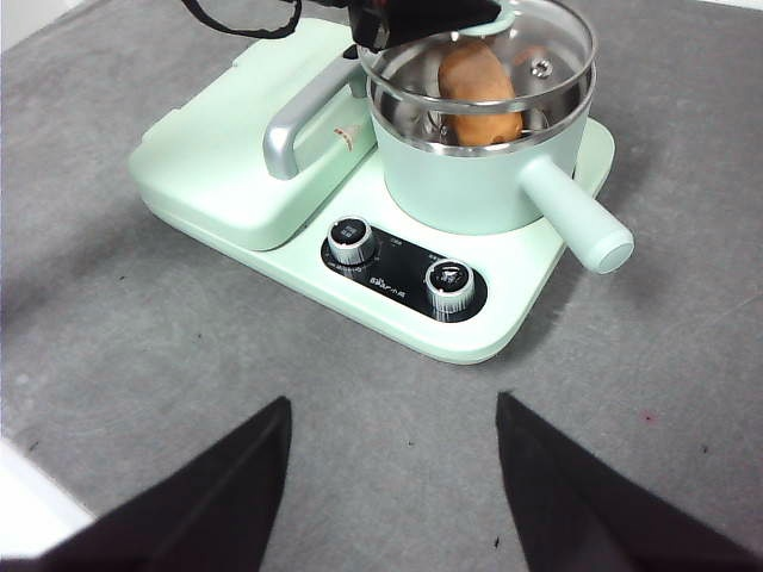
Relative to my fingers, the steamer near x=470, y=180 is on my right.
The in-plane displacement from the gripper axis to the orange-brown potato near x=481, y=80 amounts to 6 cm to the right and 7 cm up.
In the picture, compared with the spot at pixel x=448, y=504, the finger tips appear higher.
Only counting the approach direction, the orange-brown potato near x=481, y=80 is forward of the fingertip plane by 29 cm.
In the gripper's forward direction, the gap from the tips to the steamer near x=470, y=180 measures 25 cm.
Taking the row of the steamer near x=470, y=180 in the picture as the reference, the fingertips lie below it.
